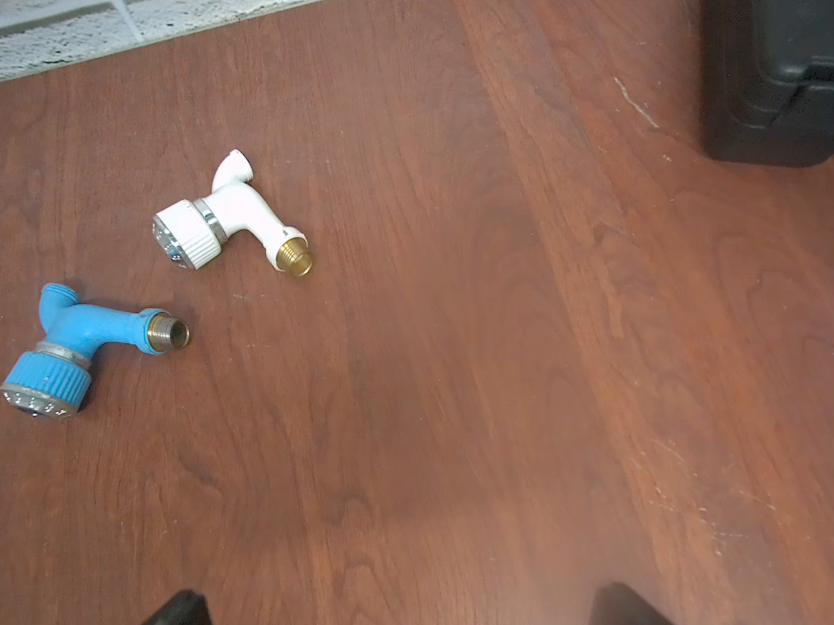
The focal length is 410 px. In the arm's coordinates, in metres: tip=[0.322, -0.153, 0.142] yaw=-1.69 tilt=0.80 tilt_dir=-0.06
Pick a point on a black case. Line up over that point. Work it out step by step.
Black case: at (832, 69)
Going straight down, the gripper lands at: (421, 553)
Error right in the image: about 0.231 m
Error up in the image: about 0.237 m
Image right, in the arm's axes = (cos(yaw), sin(yaw)) = (cos(-1.69), sin(-1.69)) = (-0.119, -0.993)
Image up, in the arm's axes = (-sin(yaw), cos(yaw)) = (0.993, -0.119)
Move = error right * image right + error up * image up = 0.231 * (-0.119, -0.993) + 0.237 * (0.993, -0.119) = (0.208, -0.258) m
New position = tip + move = (0.322, -0.153) + (0.208, -0.258) = (0.530, -0.411) m
Length of the move = sqrt(0.208^2 + (-0.258)^2) = 0.331 m
Lined up before the move (within 0.02 m)? 0.331 >= 0.02, so no
